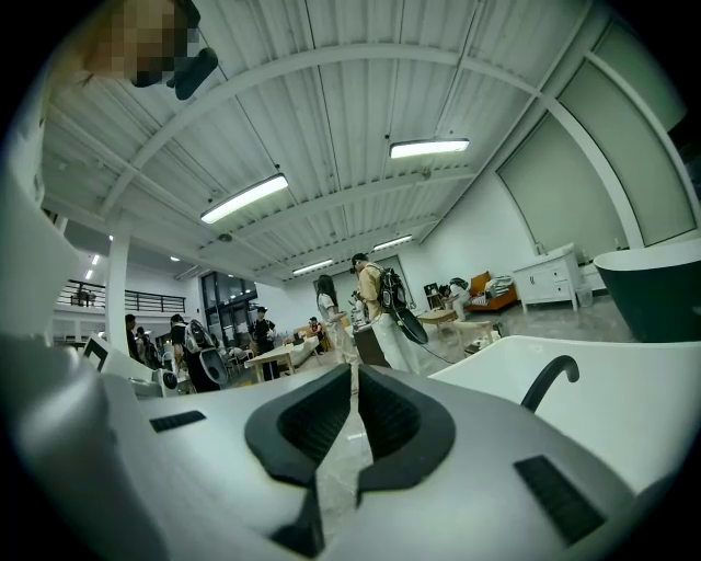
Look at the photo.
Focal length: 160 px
the spot at pixel (239,218) distance to camera:
2.28 metres
3D dist the spot at pixel (475,239) to the spot at pixel (370,302):
3.47 metres
estimated depth of the spot at pixel (245,152):
1.34 metres
